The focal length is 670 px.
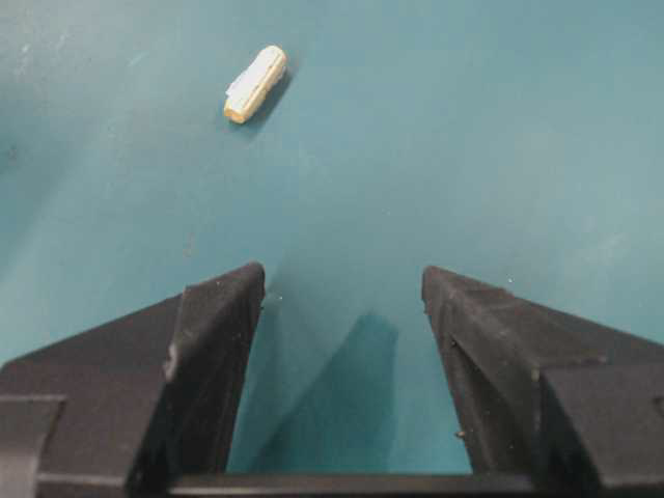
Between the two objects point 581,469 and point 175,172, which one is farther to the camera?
point 175,172

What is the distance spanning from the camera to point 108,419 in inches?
3.13

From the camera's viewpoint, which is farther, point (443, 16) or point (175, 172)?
point (443, 16)

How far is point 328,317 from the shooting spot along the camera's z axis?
0.174m

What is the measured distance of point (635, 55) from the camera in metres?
0.221

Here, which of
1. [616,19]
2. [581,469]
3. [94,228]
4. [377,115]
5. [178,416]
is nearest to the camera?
[581,469]

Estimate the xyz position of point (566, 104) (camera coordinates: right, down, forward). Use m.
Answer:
(0.074, -0.048, 0.209)

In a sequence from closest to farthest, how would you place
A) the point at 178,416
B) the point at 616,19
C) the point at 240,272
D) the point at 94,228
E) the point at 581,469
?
1. the point at 581,469
2. the point at 178,416
3. the point at 240,272
4. the point at 94,228
5. the point at 616,19

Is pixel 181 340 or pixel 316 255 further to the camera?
pixel 316 255

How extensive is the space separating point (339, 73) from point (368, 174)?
32 millimetres

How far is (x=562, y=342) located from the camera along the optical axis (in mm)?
97

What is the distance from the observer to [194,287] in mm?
131

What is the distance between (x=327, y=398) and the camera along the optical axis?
16.8cm

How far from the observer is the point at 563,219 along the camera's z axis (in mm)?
197

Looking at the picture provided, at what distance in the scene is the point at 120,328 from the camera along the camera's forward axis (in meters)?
0.107

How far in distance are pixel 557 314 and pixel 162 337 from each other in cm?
6.4

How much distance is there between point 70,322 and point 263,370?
0.156ft

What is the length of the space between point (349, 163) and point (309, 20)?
0.047 m

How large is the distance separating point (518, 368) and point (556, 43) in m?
0.155

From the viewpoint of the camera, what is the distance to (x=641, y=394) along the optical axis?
3.16 inches

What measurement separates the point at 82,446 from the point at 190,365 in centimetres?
2.7

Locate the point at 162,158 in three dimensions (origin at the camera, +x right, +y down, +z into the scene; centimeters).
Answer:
(-4.3, -2.6, 17.8)

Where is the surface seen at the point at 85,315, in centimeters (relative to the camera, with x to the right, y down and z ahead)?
(-5.8, 1.4, 16.2)
